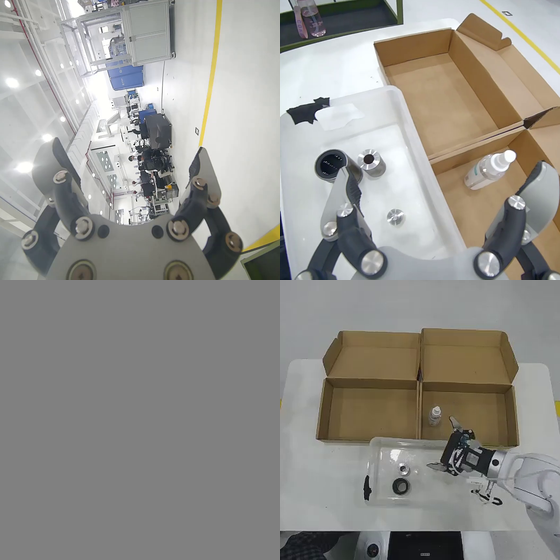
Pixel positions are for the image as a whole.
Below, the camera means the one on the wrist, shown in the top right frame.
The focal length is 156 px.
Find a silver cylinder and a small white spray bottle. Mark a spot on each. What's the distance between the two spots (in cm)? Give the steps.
Silver cylinder: at (372, 161), depth ~ 27.0 cm
Small white spray bottle: at (490, 171), depth ~ 21.5 cm
Gap across the image ~ 18.9 cm
Depth gap = 27.0 - 21.5 = 5.5 cm
Distance = sqrt(gap across the image**2 + depth gap**2) = sqrt(18.9**2 + 5.5**2) = 19.7 cm
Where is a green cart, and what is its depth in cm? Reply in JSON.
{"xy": [332, 11], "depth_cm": 77.4}
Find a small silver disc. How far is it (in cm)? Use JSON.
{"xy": [396, 216], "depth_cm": 23.5}
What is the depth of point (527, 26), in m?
1.896
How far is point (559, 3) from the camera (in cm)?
258.2
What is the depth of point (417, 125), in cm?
35.0
